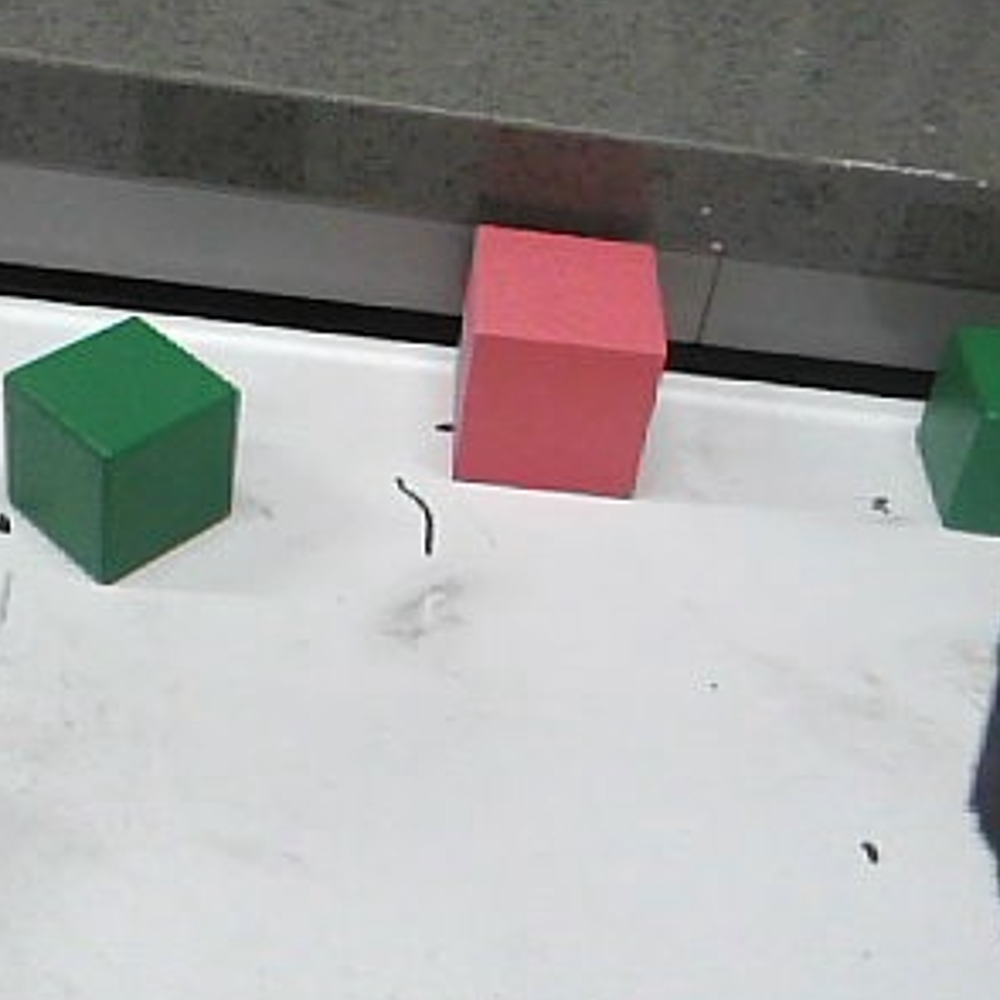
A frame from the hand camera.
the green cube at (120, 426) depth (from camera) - 46.3 cm.
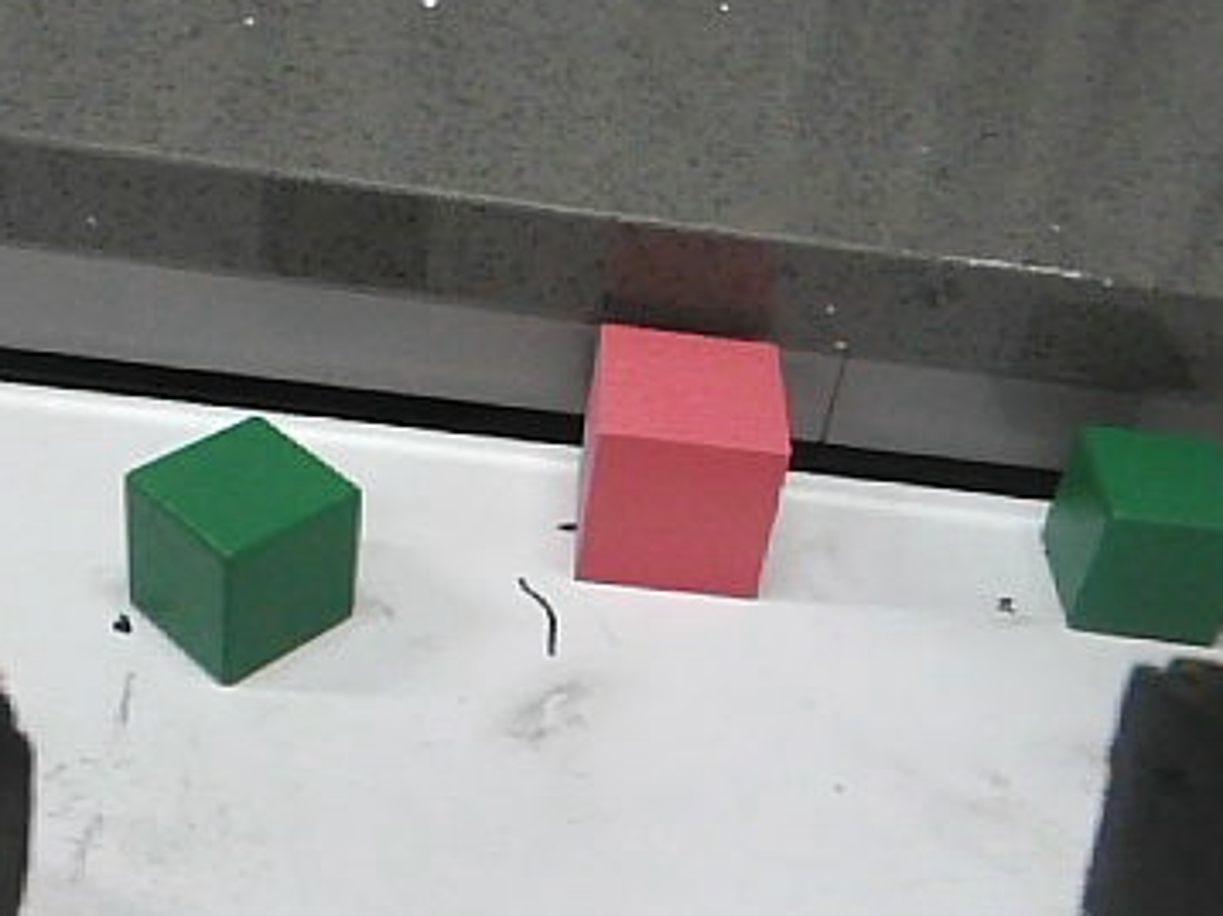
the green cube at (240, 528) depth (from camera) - 46.2 cm.
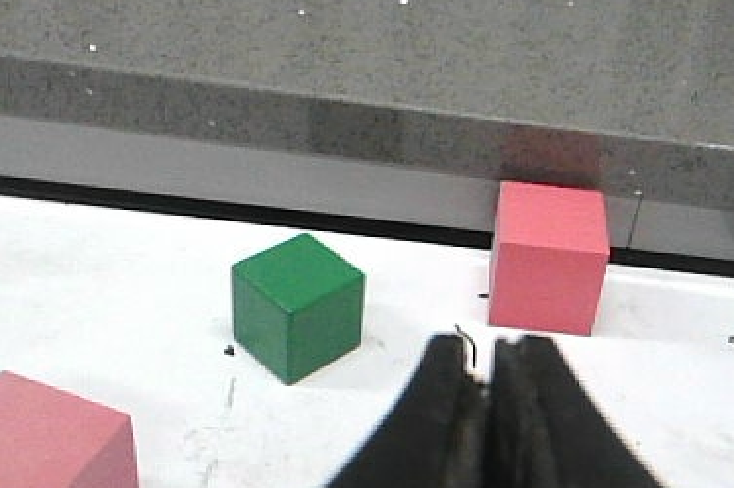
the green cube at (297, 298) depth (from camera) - 46.4 cm.
